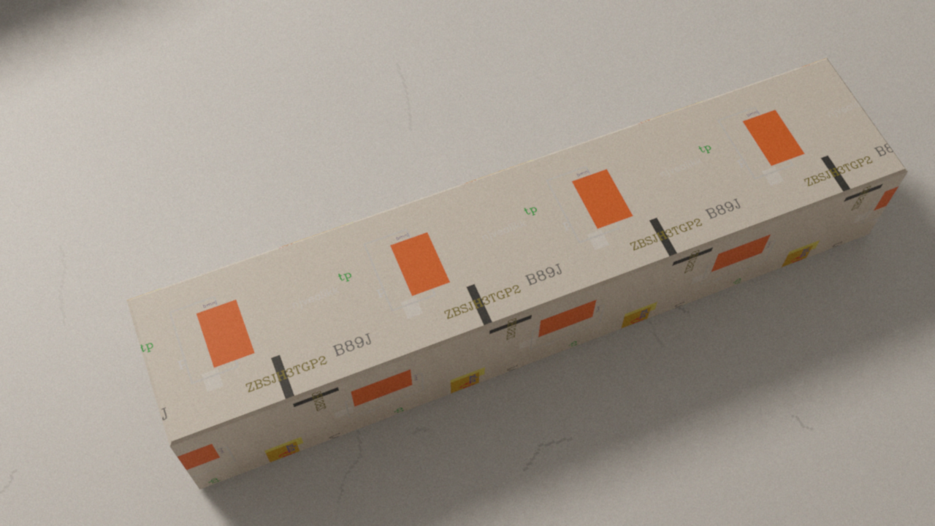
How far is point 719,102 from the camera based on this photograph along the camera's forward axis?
310 millimetres

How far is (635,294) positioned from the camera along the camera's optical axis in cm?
29.7

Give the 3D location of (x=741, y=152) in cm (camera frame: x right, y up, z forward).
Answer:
(7.4, 3.0, 30.2)

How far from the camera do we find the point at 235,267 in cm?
28.5

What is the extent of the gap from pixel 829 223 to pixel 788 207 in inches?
0.90

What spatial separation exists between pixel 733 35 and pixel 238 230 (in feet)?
0.56

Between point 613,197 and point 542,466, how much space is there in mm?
73

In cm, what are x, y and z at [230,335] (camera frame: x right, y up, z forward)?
(-5.8, -1.8, 27.6)

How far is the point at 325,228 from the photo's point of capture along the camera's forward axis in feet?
1.09

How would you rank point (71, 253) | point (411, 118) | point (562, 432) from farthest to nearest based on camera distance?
1. point (411, 118)
2. point (71, 253)
3. point (562, 432)

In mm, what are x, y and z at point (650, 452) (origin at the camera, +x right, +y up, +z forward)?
(49, -50, 298)

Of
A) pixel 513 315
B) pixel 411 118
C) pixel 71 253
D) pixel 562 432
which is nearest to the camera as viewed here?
pixel 513 315

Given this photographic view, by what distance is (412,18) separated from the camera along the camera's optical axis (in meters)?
0.37

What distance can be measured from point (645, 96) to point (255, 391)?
16.0cm

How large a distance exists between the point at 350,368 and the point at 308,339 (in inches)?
0.52

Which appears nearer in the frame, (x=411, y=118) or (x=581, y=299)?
(x=581, y=299)

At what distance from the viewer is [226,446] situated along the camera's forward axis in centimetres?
27.6

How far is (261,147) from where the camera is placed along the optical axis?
34.5 centimetres

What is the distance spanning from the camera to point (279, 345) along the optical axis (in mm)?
274

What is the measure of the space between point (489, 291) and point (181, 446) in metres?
0.08

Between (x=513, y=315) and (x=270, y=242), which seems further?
(x=270, y=242)

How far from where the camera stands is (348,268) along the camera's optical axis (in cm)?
28.5

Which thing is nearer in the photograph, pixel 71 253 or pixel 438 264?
pixel 438 264
